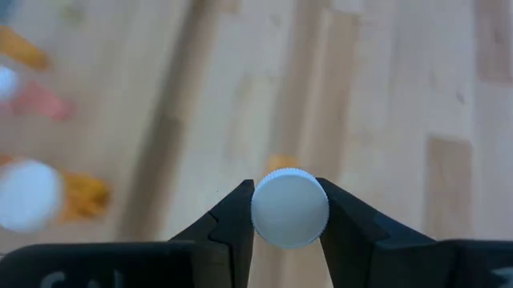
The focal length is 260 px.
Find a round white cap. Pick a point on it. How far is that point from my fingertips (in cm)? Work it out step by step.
Where the fingertips would meet: at (283, 191), depth ≈ 11.0 cm
Round white cap: at (289, 201), depth ≈ 8.4 cm
Ahead = object depth - fingertip depth = 8.4 - 11.0 = -2.6 cm
Right of the fingertips ≈ 0.0 cm
Down from the fingertips ≈ -0.1 cm
Straight-line distance = sqrt(ahead^2 + right^2 + down^2) = sqrt((-2.6)^2 + 0.0^2 + (-0.1)^2) = 2.6 cm
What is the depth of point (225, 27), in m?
0.325
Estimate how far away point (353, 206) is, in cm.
7.8
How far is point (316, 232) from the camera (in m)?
0.085
